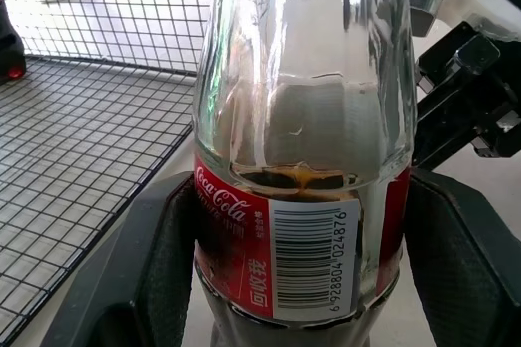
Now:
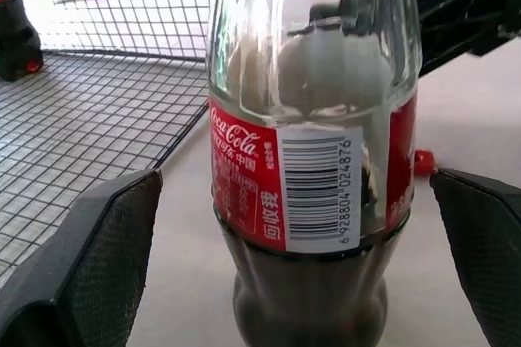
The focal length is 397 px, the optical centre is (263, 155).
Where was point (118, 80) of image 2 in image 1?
[103, 92]
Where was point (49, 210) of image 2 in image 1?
[22, 236]
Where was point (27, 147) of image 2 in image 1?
[3, 164]
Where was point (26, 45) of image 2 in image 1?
[8, 51]
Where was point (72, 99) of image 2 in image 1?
[54, 111]
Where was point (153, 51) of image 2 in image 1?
[141, 62]
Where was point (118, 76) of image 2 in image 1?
[103, 88]
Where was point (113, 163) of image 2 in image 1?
[93, 185]
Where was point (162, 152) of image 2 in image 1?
[145, 175]
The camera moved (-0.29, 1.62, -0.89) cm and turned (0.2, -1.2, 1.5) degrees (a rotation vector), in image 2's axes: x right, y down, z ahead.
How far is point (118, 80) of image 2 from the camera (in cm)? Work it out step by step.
Match in image 1: (103, 92)
Lens distortion: small
Without the rotation = (103, 92) rotated by (-0.2, 1.2, -1.5) degrees = (111, 98)
Shift in y = 98 - 80 = 18 px
Pixels from centre = 98 - 155 = -57 px
Depth = (focal length · move down - pixels from centre · move ahead) / shift = (397 · 1.62 - (-57) · (-0.89)) / 18 = (643.14 - 50.73) / 18 = 592.41 / 18 = 32.9 cm
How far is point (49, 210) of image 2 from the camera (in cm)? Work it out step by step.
Match in image 1: (22, 236)
Lens distortion: small
Without the rotation = (22, 236) rotated by (-0.2, 1.2, -1.5) degrees = (35, 243)
Shift in y = 243 - 210 = 33 px
Pixels from centre = 243 - 155 = 88 px
Depth = (focal length · move down - pixels from centre · move ahead) / shift = (397 · 1.62 - 88 · (-0.89)) / 33 = (643.14 - (-78.32)) / 33 = 721.46 / 33 = 21.9 cm
